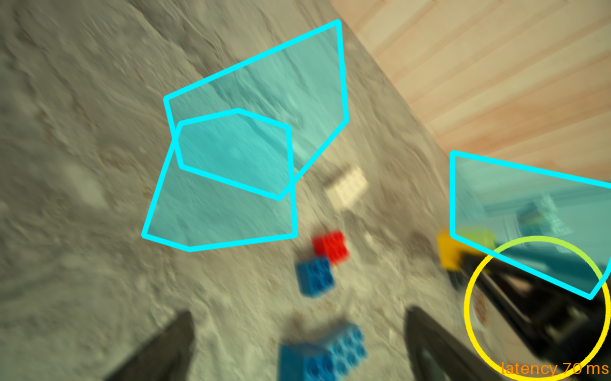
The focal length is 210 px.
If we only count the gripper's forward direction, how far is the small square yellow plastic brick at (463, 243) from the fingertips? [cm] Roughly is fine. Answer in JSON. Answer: {"answer_cm": 9}
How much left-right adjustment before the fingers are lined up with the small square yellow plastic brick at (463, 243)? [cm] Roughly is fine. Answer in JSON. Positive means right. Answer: {"right_cm": 15}
